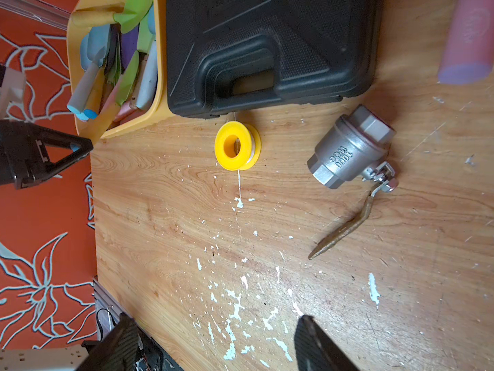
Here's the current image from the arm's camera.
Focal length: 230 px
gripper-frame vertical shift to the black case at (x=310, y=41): 0.11 metres up
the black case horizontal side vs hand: Right
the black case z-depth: 0.18 metres
